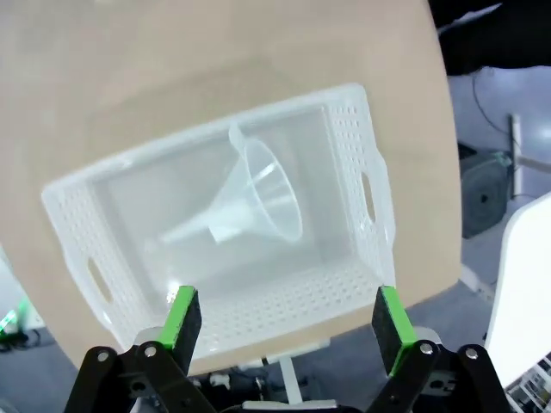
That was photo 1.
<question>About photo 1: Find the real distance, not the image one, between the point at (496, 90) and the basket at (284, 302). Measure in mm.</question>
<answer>1703</answer>
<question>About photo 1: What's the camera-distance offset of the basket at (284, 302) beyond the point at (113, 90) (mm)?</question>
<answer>63</answer>
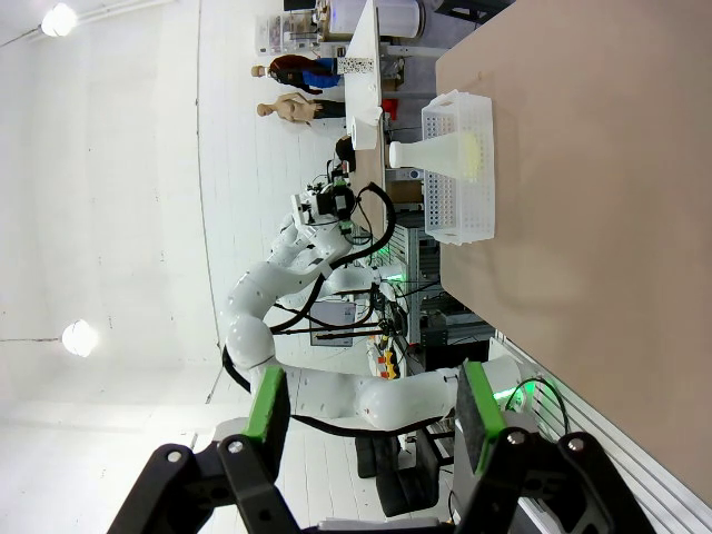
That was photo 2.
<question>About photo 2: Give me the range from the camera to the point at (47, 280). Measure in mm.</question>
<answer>4064</answer>
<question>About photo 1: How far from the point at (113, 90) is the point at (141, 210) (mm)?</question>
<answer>129</answer>
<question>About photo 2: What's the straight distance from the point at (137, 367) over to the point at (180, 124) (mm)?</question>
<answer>3044</answer>
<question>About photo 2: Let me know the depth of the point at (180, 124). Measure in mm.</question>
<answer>4036</answer>
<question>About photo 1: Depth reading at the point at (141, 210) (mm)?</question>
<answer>308</answer>
